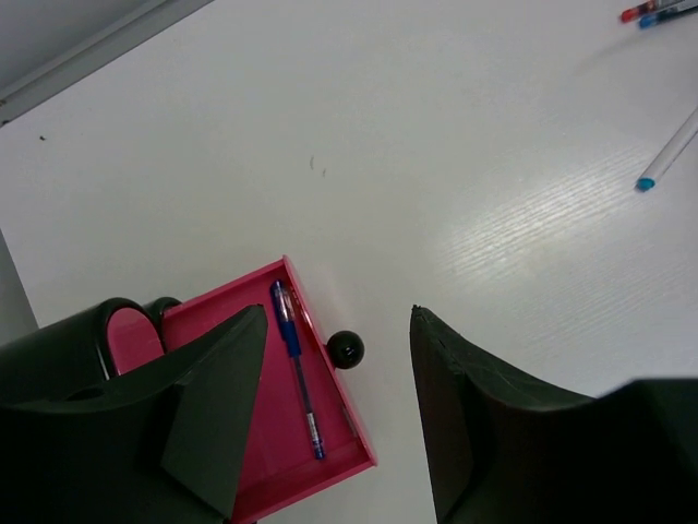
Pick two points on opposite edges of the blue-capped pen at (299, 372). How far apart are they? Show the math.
Real span ≈ 14.6 cm
Endpoints: (276, 281), (322, 458)
Span in pixels = sqrt((322 - 276)^2 + (458 - 281)^2) = 183 px
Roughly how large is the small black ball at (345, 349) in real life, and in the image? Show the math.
Real span ≈ 2.9 cm
Endpoints: (337, 332), (354, 366)
Span in pixels = sqrt((354 - 337)^2 + (366 - 332)^2) = 38 px
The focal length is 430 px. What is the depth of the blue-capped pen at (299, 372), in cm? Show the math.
Depth = focal length * real span / span in pixels = 430 * 14.6 / 183 = 34.3 cm
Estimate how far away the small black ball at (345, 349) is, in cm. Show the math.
Depth = focal length * real span / span in pixels = 430 * 2.9 / 38 = 32.8 cm
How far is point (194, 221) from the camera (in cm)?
44.6
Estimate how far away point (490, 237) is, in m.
0.40
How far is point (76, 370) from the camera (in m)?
0.25
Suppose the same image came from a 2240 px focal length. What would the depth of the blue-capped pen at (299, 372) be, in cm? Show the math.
Depth = focal length * real span / span in pixels = 2240 * 14.6 / 183 = 178.7 cm
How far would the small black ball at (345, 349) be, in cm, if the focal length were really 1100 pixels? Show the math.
Depth = focal length * real span / span in pixels = 1100 * 2.9 / 38 = 83.9 cm
